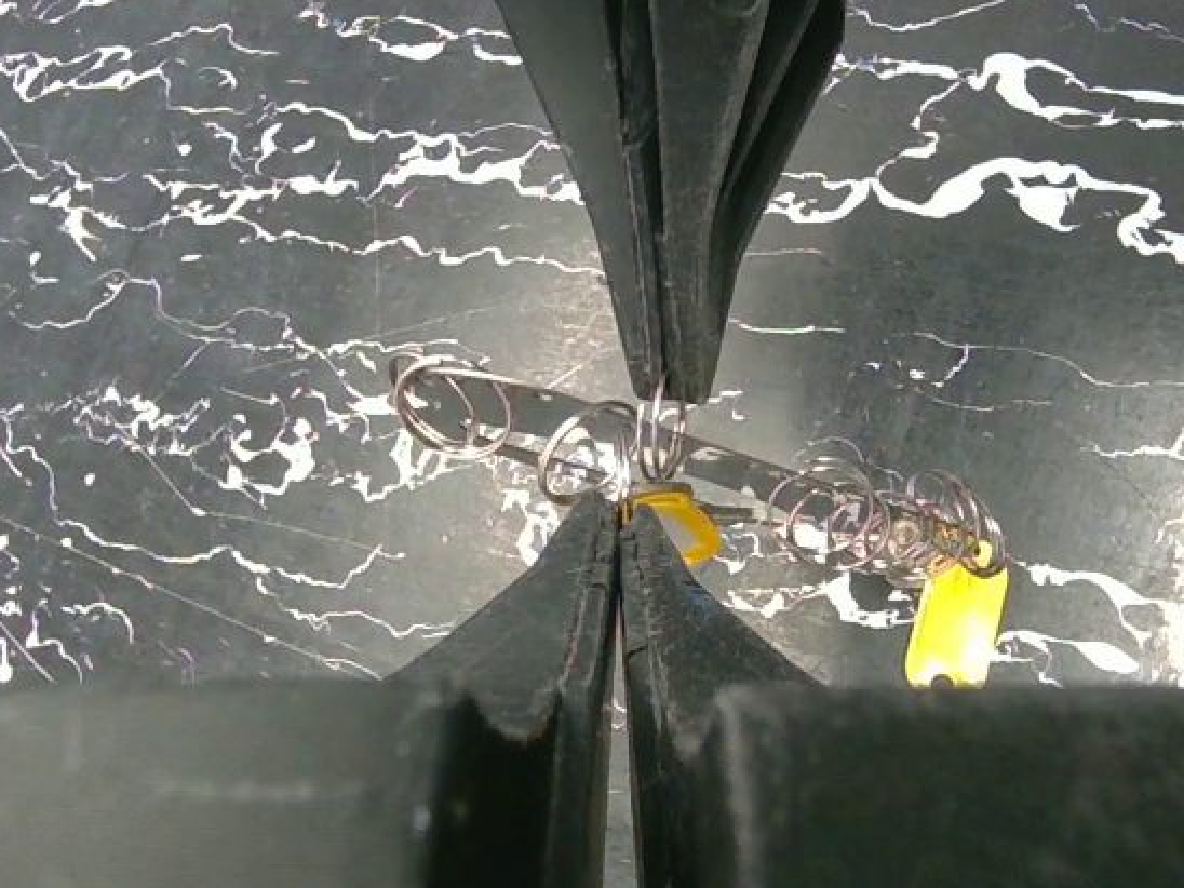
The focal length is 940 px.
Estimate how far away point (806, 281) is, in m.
0.314
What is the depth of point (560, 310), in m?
0.340
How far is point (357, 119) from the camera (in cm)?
39.9
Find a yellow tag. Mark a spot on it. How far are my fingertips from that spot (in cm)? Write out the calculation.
Where the fingertips would meet: at (616, 515), depth ≈ 14.9 cm
Yellow tag: at (962, 599), depth ≈ 25.9 cm
Ahead = object depth - fingertip depth = 25.9 - 14.9 = 11.0 cm
Right of the fingertips ≈ 9.4 cm
Down from the fingertips ≈ 3.7 cm
Distance = √(ahead² + right² + down²) = √(11.0² + 9.4² + 3.7²) = 14.9 cm
